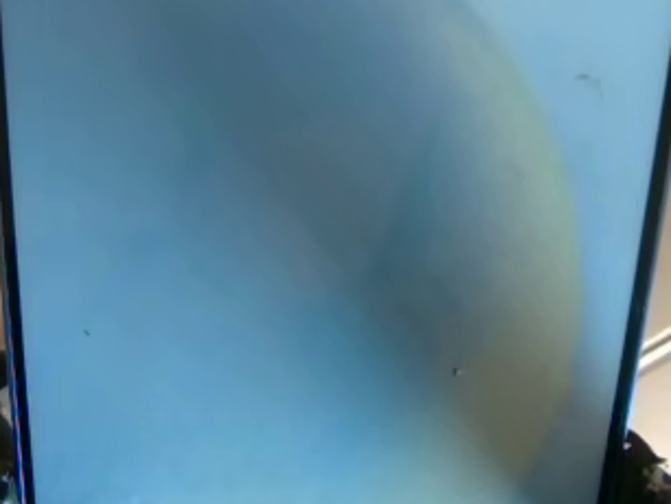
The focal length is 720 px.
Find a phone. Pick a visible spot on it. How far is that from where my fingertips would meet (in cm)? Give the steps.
Where the fingertips would meet: pixel (280, 499), depth ≈ 9.5 cm
Phone: pixel (340, 47), depth ≈ 7.4 cm
Forward = object depth - fingertip depth = 7.4 - 9.5 = -2.1 cm
Right of the fingertips ≈ 0.7 cm
Down from the fingertips ≈ -5.5 cm
Total distance = √(forward² + right² + down²) = √((-2.1)² + 0.7² + (-5.5)²) = 5.9 cm
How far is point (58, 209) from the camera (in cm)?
7.9
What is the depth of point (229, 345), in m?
0.084
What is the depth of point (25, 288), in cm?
8.1
